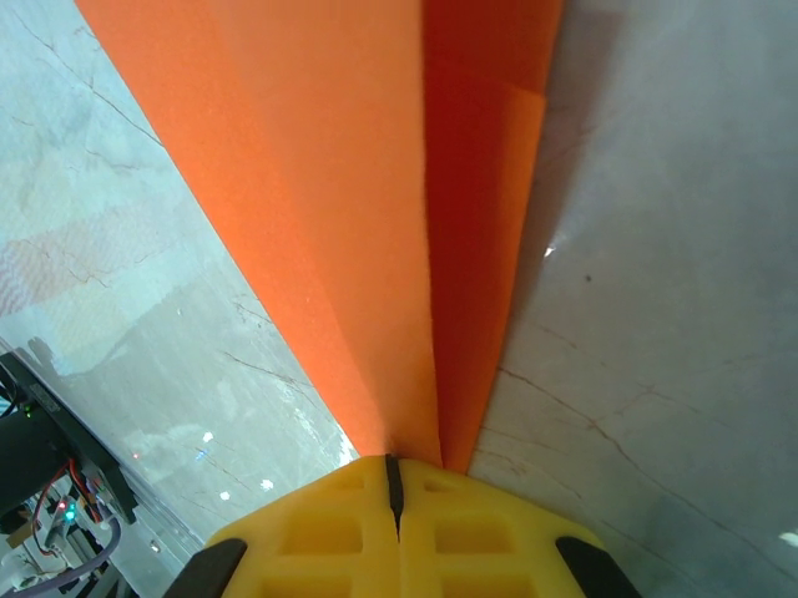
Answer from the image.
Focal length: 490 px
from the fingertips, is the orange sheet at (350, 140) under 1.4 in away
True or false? false
